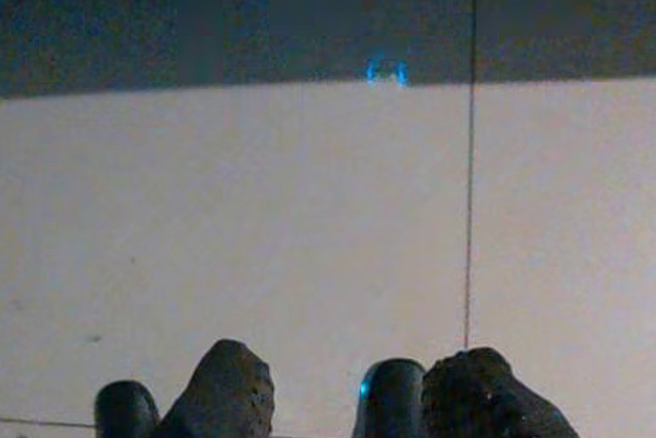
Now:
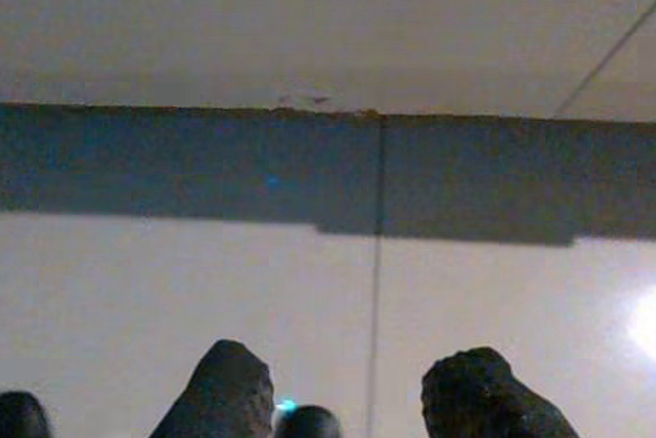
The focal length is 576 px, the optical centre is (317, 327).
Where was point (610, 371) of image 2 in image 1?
out of view
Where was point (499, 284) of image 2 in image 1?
[612, 118]
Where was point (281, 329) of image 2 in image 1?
[375, 183]
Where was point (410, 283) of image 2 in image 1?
[511, 124]
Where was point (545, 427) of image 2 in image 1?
on the gripper
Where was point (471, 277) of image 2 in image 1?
[579, 113]
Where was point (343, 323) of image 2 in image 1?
[439, 172]
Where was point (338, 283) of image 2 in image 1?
[433, 131]
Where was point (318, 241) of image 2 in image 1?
[408, 95]
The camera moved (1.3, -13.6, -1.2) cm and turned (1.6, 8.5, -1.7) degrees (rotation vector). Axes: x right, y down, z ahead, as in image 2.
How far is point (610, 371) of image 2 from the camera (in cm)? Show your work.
Match in image 1: out of view, so can't triangulate
Estimated depth ≈ 61.2 cm
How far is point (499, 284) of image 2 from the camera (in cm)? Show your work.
Match in image 1: (612, 118)
Lens distortion: small
Without the rotation = (612, 118) rotated by (-1.6, -8.5, 1.7) degrees = (514, 155)
Shift in y = 155 - 284 = -129 px
Pixels from centre = 155 - 327 = -172 px
Depth = (focal length · move down - pixels from centre · move ahead) / shift = (576 · (-13.6) - (-172) · (-1.2)) / (-129) = (-7833.6 - 206.4) / (-129) = -8040 / (-129) = 62.3 cm
